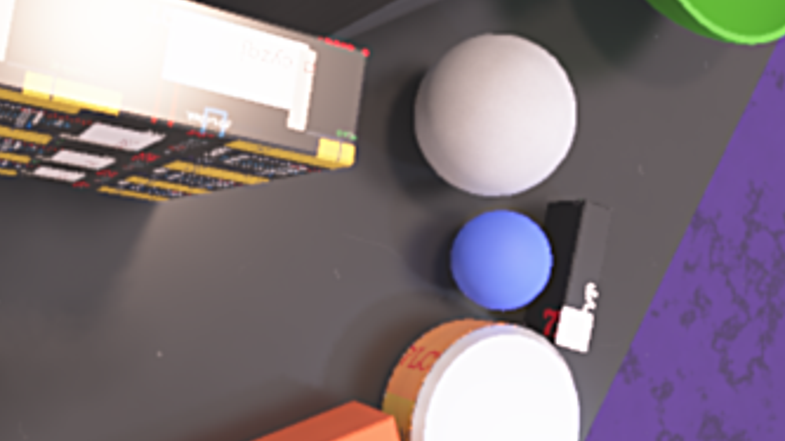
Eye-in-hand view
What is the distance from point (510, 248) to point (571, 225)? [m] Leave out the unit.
0.053
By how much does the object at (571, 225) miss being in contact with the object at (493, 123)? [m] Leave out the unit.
0.030
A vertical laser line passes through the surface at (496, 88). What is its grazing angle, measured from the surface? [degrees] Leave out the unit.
55
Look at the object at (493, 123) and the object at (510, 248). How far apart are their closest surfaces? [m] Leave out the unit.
0.008
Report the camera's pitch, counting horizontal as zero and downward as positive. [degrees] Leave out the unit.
62
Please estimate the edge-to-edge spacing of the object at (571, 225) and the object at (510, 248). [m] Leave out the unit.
0.013
